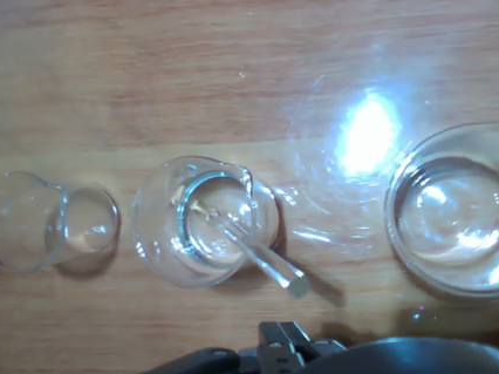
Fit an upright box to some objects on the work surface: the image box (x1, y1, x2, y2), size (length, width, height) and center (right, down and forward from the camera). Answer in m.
- clear glass beaker: [134, 157, 280, 287]; [0.113, 0.094, 0.035]; [-0.037, 0.027, 0.404] m

